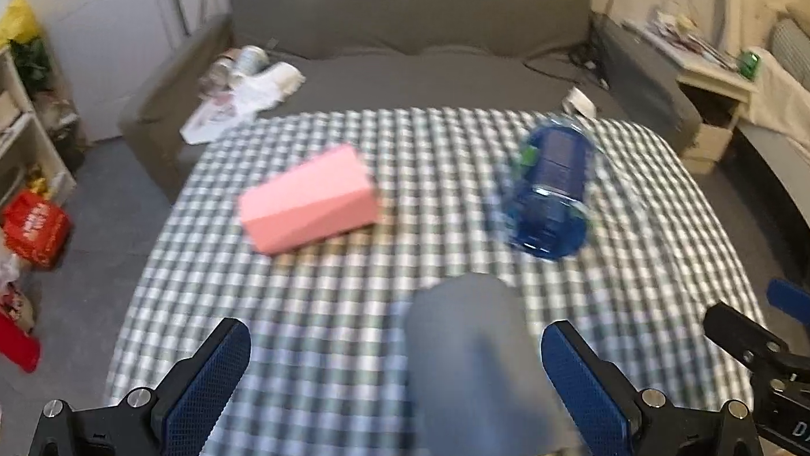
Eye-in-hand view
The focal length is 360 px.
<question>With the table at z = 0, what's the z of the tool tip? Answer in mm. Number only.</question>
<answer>96</answer>
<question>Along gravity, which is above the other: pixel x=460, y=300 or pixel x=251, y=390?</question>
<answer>pixel x=460, y=300</answer>
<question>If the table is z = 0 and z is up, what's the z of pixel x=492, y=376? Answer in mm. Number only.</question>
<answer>67</answer>
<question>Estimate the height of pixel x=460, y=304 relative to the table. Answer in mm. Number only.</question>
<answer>65</answer>
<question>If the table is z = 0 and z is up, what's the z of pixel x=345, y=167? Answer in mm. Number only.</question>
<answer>59</answer>
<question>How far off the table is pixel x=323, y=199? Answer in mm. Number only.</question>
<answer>48</answer>
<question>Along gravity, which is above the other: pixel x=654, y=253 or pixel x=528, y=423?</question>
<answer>pixel x=528, y=423</answer>
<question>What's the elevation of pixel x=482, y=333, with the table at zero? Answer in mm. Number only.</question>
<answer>66</answer>
